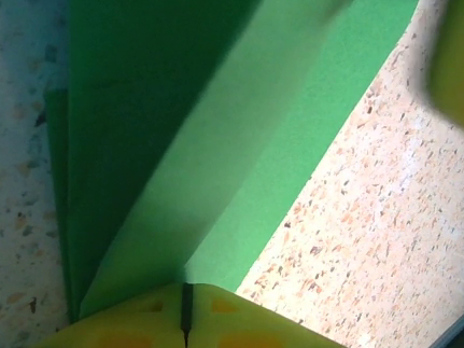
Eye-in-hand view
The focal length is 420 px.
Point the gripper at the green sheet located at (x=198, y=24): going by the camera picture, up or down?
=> up
